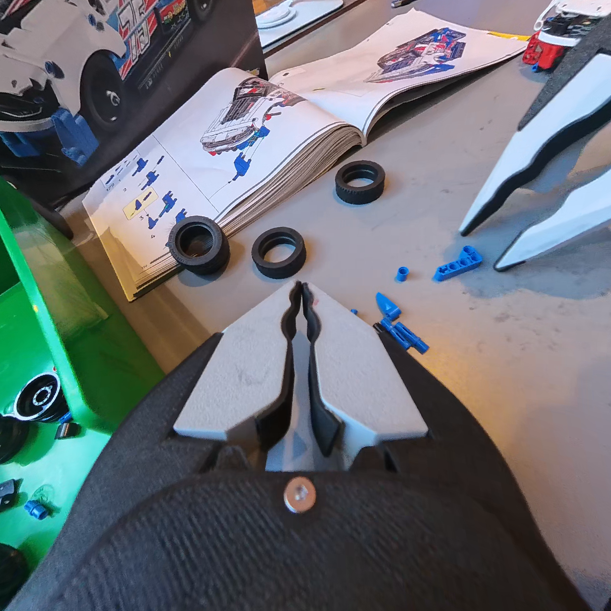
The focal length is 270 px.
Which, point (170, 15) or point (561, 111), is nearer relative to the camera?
point (561, 111)

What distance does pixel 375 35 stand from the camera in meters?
0.393

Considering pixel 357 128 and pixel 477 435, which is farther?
pixel 357 128

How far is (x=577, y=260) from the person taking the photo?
0.578 feet

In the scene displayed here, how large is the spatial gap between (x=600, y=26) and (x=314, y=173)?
0.186m

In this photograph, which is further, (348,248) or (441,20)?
(441,20)

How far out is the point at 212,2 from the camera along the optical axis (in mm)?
289

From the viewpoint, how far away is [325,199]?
24.6 centimetres

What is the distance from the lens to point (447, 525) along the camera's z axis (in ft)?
0.150

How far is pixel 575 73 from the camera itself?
14.7cm

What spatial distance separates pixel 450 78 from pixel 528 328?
0.287 m

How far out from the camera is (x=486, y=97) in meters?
0.279

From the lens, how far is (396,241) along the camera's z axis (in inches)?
8.25

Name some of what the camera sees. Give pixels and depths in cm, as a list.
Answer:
- open instruction booklet (260, 135): 25.4 cm

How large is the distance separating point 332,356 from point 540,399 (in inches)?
5.24

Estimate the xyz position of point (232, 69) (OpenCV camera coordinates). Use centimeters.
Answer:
(-8.6, -27.9, 31.7)

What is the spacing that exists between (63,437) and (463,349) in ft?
0.830

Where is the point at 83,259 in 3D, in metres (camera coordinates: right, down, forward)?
(-0.209, -0.043, 0.250)
